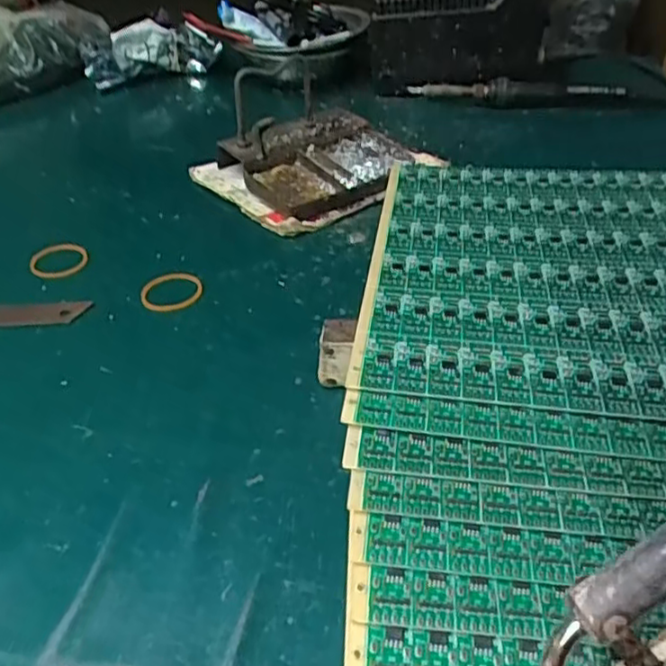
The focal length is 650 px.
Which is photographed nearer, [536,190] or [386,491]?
[386,491]

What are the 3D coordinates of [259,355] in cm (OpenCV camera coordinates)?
(-3.6, 1.1, 32.5)

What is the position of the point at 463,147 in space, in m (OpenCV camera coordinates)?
(0.102, -0.146, 0.516)

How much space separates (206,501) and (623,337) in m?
0.173

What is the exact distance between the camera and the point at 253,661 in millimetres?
208

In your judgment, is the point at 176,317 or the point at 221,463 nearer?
the point at 221,463

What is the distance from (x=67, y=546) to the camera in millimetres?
240

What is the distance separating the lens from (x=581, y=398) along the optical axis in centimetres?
22.7

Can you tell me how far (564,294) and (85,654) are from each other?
0.734ft

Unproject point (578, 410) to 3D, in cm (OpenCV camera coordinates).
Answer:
(8.4, 2.7, 22.4)

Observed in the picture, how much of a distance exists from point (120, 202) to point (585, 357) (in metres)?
0.333

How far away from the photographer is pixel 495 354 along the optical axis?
24.7cm

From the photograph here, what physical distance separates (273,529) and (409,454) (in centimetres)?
6.6

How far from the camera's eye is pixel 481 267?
0.294 meters

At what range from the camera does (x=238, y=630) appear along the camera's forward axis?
0.215 metres

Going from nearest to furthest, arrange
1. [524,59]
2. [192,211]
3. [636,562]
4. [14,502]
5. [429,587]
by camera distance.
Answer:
[636,562] → [429,587] → [14,502] → [192,211] → [524,59]

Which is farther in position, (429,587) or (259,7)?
(259,7)

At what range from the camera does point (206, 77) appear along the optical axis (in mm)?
653

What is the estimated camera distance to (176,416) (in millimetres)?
292

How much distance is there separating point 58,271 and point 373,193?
206mm

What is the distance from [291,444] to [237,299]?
0.109 metres

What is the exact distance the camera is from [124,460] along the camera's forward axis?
27.2 centimetres

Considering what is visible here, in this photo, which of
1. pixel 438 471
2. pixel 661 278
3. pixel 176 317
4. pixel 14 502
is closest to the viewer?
pixel 438 471
